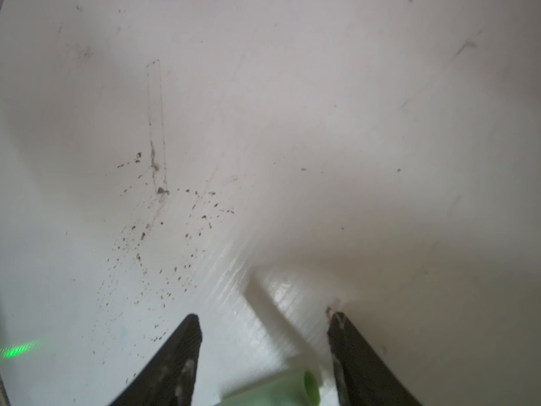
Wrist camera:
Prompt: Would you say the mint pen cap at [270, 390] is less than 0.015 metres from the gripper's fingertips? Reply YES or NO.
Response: NO

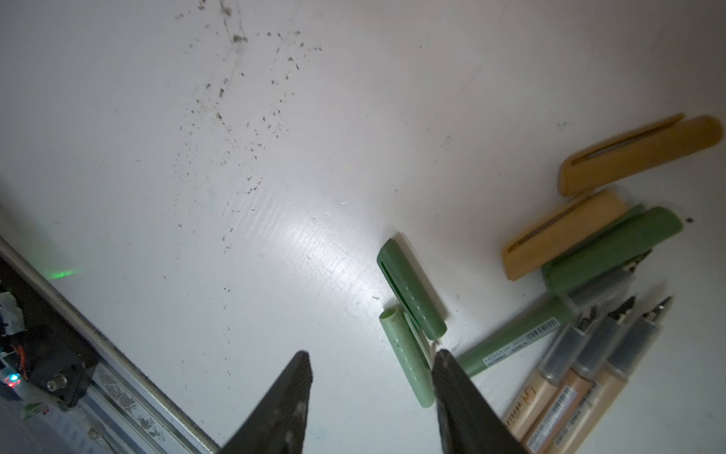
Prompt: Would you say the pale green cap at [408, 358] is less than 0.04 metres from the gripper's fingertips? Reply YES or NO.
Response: NO

